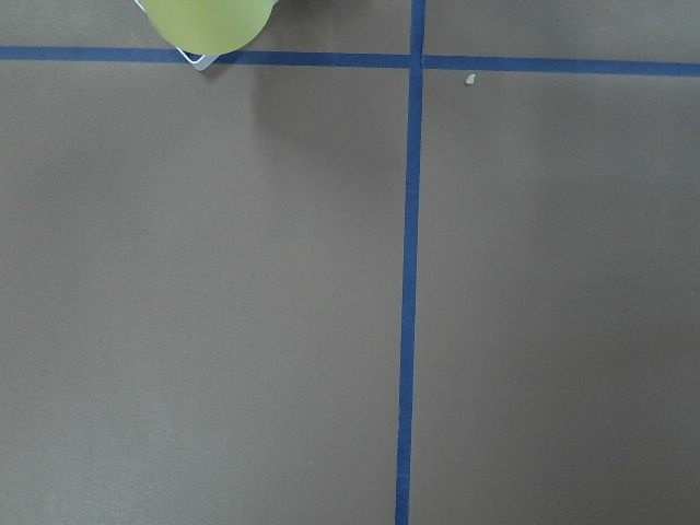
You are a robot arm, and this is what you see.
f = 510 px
Looking through the camera, point x=341, y=431 is about 15 inches away.
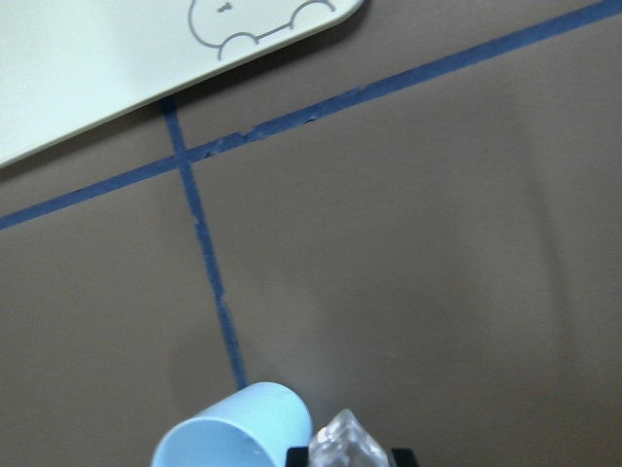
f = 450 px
Looking through the camera, point x=297, y=308 is about 12 inches away.
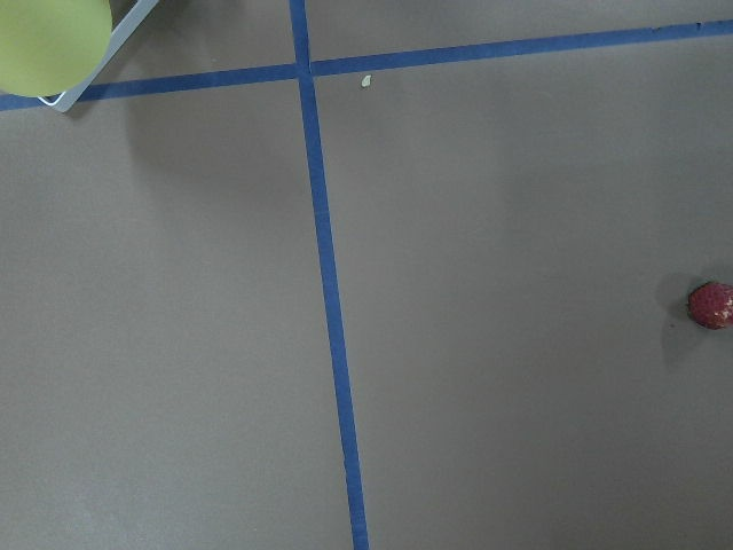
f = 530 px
Looking through the camera, point x=494, y=134 is about 14 inches away.
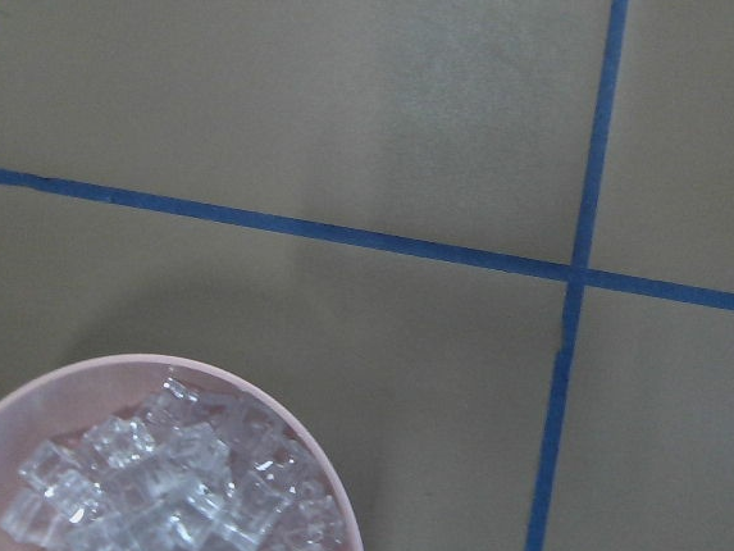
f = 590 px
Looking through the camera, point x=40, y=80 is about 15 inches away.
